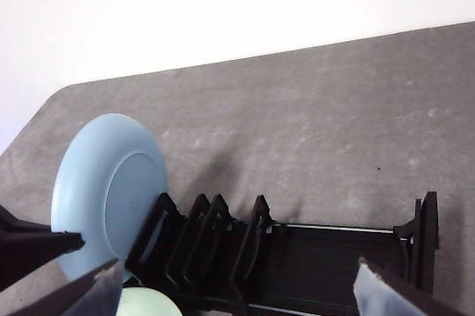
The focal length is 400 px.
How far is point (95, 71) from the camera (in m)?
0.94
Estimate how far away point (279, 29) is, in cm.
72.0
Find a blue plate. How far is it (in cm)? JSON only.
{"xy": [111, 177], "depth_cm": 39.7}
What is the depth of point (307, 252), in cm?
45.2
